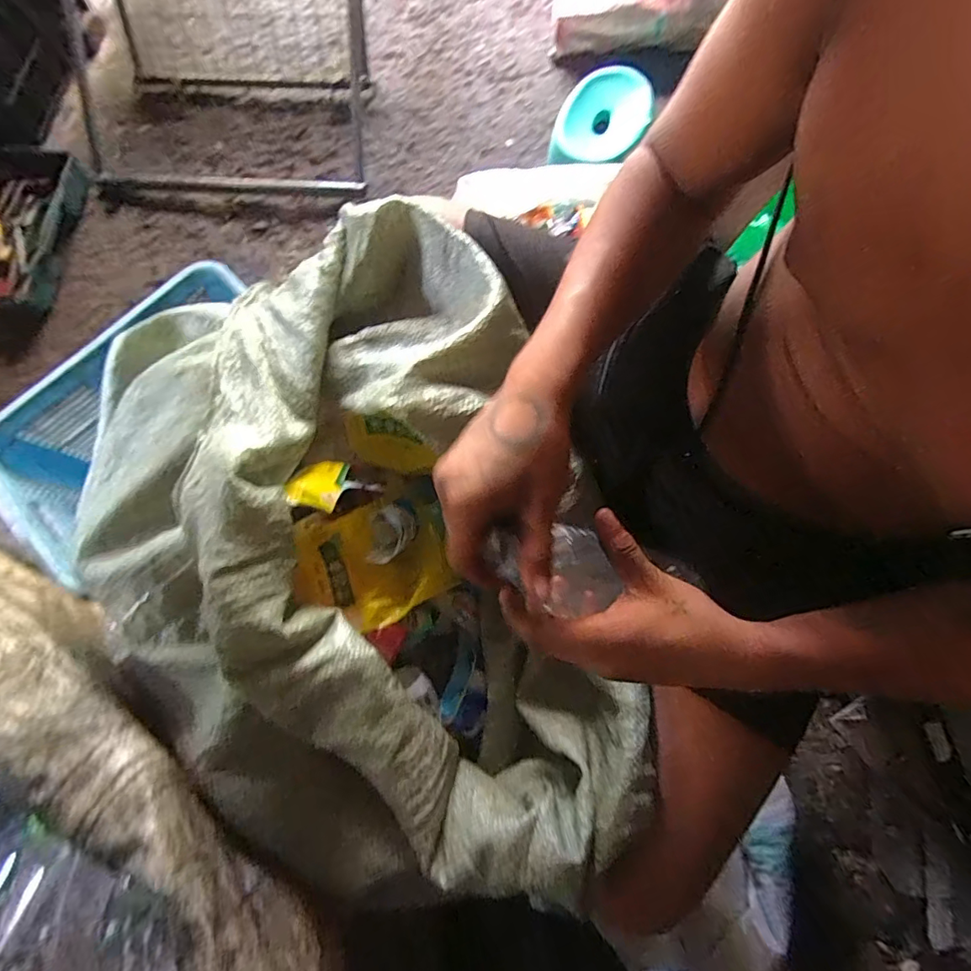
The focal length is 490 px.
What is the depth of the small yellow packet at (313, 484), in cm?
49.8
